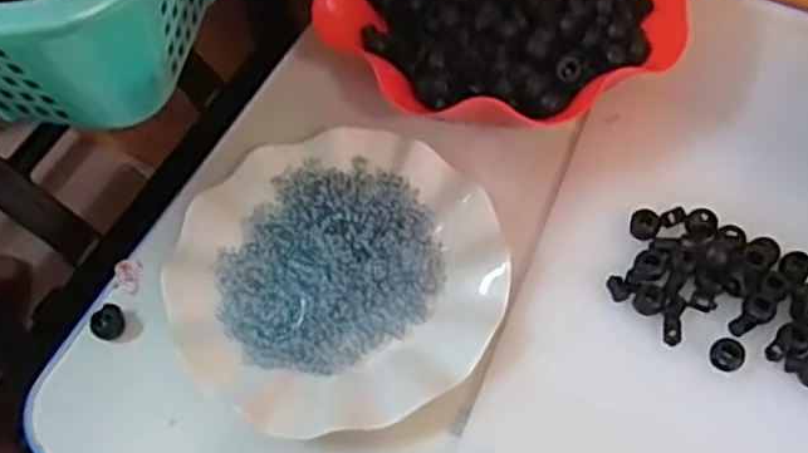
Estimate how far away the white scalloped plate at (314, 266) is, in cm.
44.1
